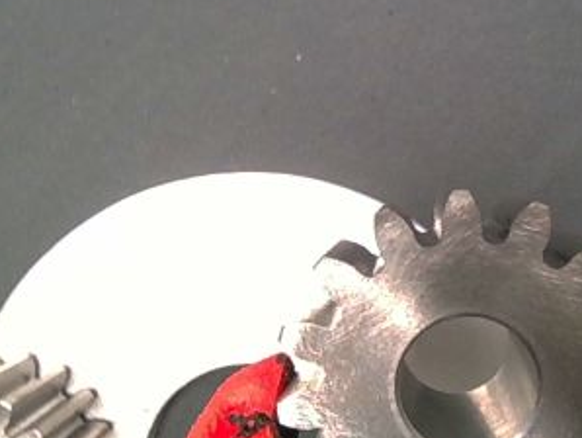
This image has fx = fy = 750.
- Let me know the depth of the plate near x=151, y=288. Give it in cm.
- 17.9 cm
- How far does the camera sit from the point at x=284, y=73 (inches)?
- 7.0 in
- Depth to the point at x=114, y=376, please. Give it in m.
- 0.182 m
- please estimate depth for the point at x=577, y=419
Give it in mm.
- 77 mm
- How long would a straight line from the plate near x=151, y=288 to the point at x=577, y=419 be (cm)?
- 11.9 cm
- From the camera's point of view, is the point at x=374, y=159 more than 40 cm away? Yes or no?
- No
